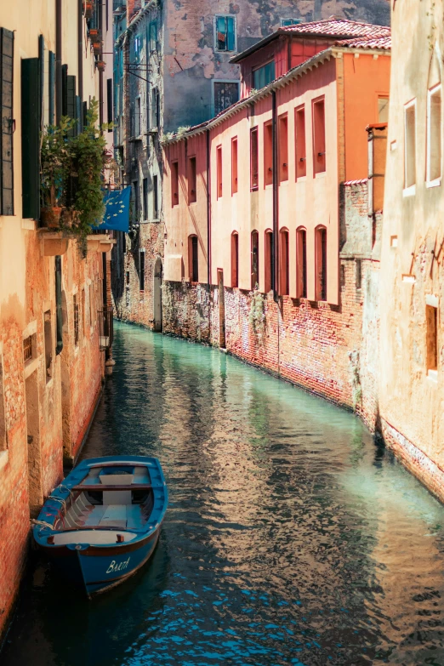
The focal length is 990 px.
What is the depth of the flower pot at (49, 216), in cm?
1101.6
